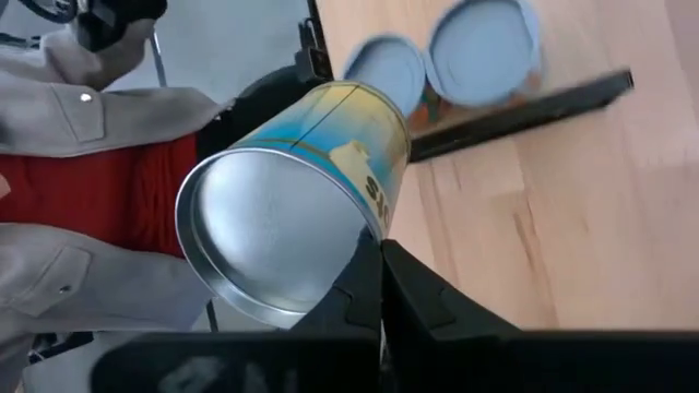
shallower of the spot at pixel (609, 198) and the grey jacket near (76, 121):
spot at pixel (609, 198)
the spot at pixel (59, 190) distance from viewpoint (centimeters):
51.7
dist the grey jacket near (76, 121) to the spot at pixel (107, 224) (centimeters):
16.6
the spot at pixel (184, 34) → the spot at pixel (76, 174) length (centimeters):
169.3
